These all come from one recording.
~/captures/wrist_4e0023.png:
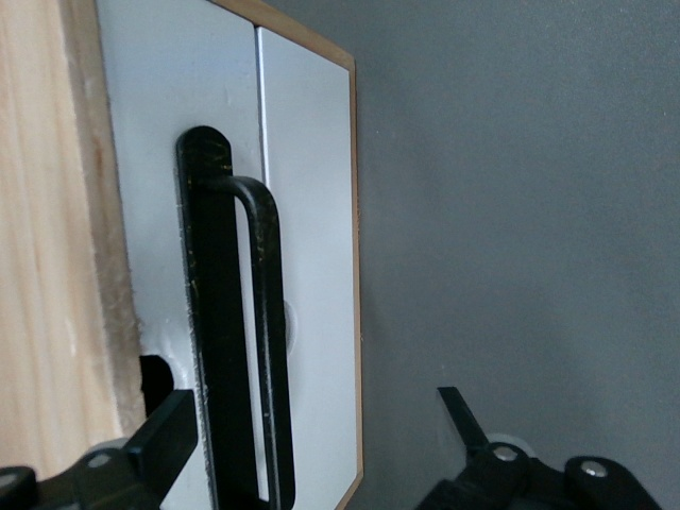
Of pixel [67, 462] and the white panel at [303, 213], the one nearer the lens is pixel [67, 462].
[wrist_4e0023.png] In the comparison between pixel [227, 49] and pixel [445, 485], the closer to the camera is pixel [445, 485].
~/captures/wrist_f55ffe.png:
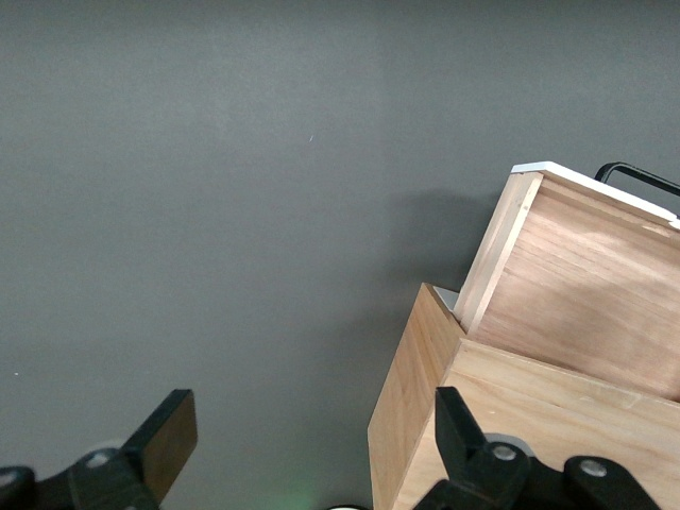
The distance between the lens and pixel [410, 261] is 59.3 centimeters.
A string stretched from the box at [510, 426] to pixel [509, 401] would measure 3.0 centimeters.
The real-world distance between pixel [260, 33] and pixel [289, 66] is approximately 5.4 centimeters.
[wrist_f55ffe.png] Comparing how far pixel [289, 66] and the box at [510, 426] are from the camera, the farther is pixel [289, 66].
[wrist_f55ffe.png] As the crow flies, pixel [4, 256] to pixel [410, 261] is 59.2 centimeters.
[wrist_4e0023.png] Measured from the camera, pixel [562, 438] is 28.4 centimeters away.
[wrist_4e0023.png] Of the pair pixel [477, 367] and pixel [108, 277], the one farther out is pixel [477, 367].
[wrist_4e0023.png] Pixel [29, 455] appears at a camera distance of 18.2 centimeters.
